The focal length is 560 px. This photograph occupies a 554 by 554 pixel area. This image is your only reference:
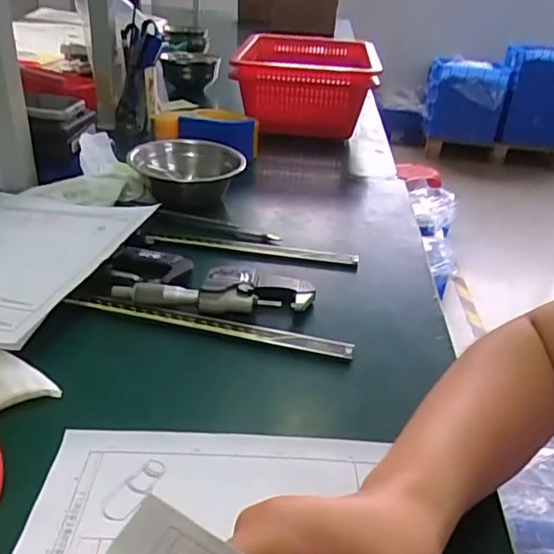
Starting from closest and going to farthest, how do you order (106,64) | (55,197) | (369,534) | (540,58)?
(369,534) < (55,197) < (106,64) < (540,58)

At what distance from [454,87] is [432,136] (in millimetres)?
237

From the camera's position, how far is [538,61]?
2419 mm

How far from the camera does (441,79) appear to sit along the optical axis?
2474 millimetres

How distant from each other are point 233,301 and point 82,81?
55.6 centimetres

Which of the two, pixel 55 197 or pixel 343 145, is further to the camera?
pixel 343 145

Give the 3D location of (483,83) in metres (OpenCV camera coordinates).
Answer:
(0.909, -0.850, 2.442)

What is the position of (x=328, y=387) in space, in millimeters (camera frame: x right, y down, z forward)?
(36, 77, 384)

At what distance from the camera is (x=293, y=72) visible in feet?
2.562

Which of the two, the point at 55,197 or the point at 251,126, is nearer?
the point at 55,197

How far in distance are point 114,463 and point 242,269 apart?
0.210 metres

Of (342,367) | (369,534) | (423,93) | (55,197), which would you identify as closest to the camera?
(369,534)

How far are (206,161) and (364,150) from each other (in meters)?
0.285

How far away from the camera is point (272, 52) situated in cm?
97.4

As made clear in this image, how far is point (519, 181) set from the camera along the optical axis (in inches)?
94.67

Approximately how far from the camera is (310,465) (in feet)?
1.063

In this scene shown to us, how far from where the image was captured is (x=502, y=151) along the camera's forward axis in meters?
2.621

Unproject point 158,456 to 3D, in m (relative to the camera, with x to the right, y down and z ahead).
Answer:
(-0.068, 0.104, 0.321)

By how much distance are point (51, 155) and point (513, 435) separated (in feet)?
1.711

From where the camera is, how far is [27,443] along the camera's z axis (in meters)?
0.332

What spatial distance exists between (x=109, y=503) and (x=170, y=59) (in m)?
0.911

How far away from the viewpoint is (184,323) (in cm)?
42.8

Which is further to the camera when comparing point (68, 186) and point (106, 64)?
point (106, 64)
